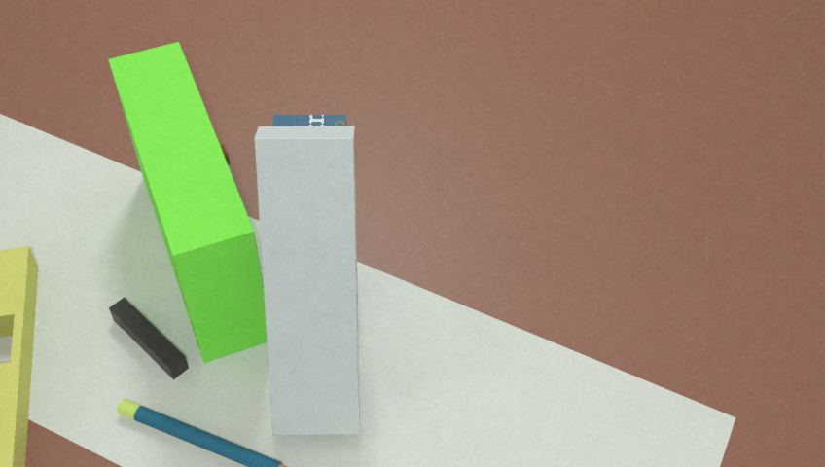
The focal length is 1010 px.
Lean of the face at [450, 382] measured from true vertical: 90 deg
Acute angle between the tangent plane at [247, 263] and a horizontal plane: 90 deg
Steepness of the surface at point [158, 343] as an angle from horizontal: 0 deg
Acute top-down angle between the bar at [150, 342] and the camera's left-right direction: 44 deg
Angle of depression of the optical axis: 52 deg
